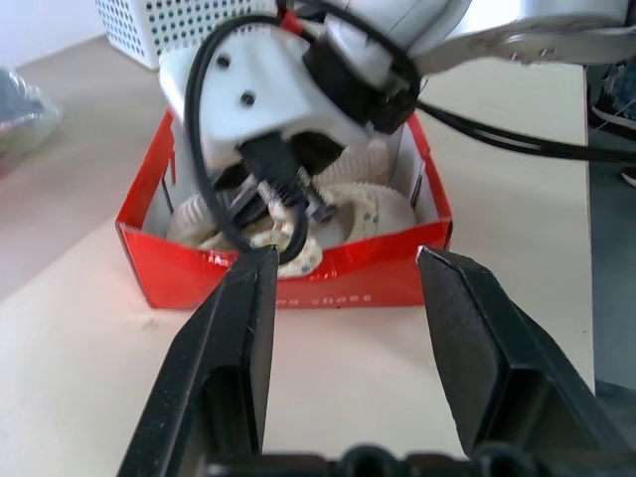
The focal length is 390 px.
The picture puts the point at (173,62) at a depth of 156 mm.
In this image, the depth of the point at (430,262) is roughly 97 mm.
The point at (395,195) is more remote from the camera than the point at (509,313) by 181 mm.
The point at (191,286) sits 222 mm from the camera.
Measured point to point, the point at (173,62) and the point at (430,262) are 130 mm apart.
Measured point to point, the point at (386,205) and the point at (395,195) are 15 mm apart.
